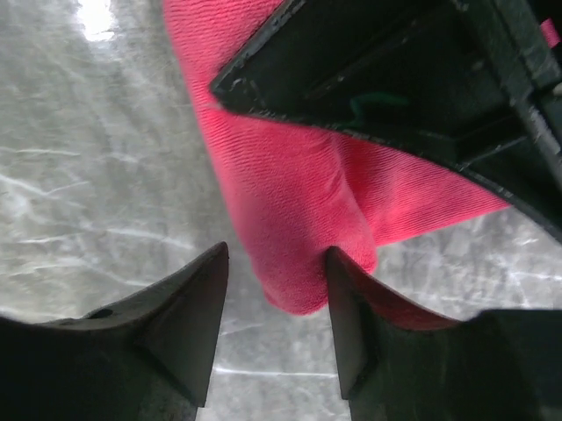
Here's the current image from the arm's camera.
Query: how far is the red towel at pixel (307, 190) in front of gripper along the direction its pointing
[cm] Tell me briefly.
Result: Roughly 1.1 centimetres ahead of the tips.
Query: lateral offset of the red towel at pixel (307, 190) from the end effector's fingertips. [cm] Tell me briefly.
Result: Approximately 1.3 centimetres to the right.
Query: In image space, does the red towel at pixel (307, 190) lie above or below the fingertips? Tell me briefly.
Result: The red towel at pixel (307, 190) appears above the fingertips in the 2D image.
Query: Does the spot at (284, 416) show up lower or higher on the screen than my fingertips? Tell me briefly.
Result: The spot at (284, 416) is lower in the frame.
